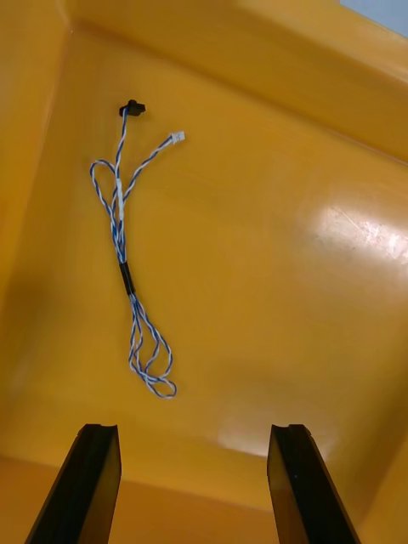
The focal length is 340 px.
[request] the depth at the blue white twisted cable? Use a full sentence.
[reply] The camera is separated from the blue white twisted cable by 19 centimetres.
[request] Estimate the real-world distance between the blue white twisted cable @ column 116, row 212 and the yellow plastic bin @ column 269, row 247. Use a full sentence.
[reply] The 3D distance between the blue white twisted cable @ column 116, row 212 and the yellow plastic bin @ column 269, row 247 comes to 9 centimetres.
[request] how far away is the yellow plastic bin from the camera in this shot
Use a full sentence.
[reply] The z-distance from the camera to the yellow plastic bin is 21 centimetres.
